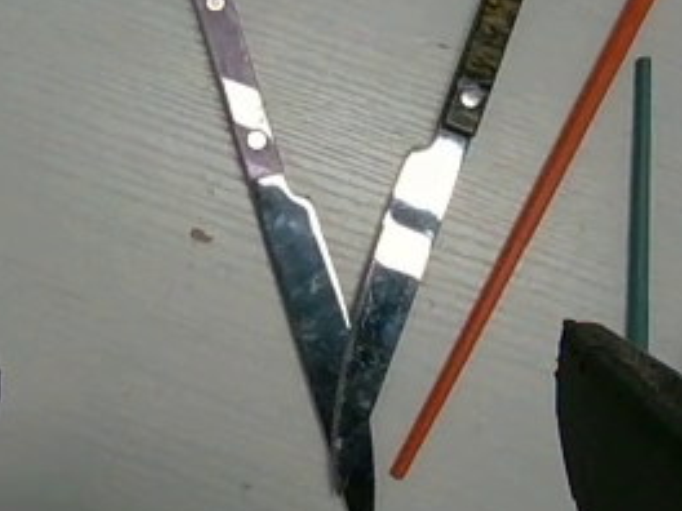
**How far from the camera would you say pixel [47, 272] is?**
31.4 centimeters

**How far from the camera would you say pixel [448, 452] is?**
32.8 centimeters

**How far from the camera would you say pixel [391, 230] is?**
32.8 centimeters

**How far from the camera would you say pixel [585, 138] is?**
34.2 centimeters

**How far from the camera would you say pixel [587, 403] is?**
13.4 centimeters

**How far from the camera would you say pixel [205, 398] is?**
31.8 centimeters

